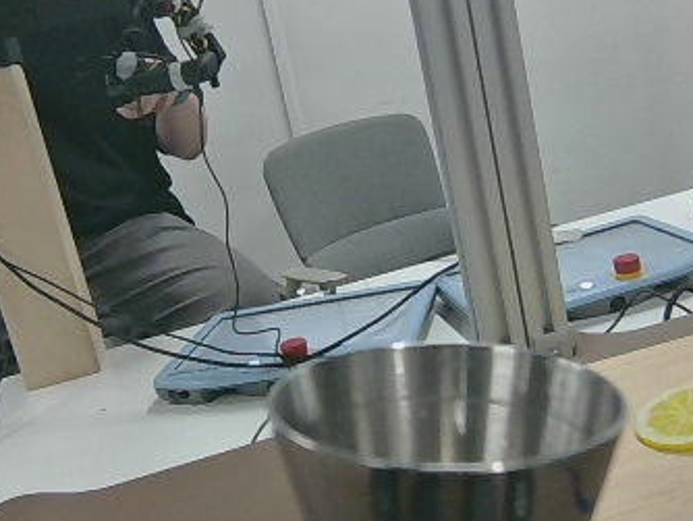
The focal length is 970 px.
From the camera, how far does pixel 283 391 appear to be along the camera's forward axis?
0.154 meters

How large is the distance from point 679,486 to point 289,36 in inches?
85.44

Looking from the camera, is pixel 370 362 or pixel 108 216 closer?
pixel 370 362

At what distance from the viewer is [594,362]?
0.634 metres

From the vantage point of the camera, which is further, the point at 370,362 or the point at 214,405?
the point at 214,405

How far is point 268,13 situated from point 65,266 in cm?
140.8

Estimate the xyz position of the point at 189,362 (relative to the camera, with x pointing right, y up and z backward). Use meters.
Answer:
(-0.177, -0.115, -1.098)

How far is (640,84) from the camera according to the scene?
8.943 feet

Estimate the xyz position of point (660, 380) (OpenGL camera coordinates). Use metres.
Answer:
(0.186, -0.071, -0.569)

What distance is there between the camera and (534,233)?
63.6 cm

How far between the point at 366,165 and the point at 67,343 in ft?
3.608

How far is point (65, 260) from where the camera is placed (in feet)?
3.993

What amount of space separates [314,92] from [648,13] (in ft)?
3.221

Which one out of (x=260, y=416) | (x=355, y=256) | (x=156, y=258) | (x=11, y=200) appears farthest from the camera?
(x=355, y=256)

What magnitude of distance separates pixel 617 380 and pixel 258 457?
0.235 metres

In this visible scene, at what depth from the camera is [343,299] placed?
46.84 inches

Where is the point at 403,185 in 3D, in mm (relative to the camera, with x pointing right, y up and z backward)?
(133, 174, -2234)

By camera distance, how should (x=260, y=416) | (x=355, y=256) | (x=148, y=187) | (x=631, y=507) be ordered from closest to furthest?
(x=631, y=507) < (x=260, y=416) < (x=148, y=187) < (x=355, y=256)

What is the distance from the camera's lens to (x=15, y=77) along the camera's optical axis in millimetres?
1168

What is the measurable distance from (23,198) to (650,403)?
2.882 feet

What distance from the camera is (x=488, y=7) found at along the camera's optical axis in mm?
601

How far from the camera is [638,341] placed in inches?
26.07

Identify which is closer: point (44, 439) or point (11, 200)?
point (44, 439)
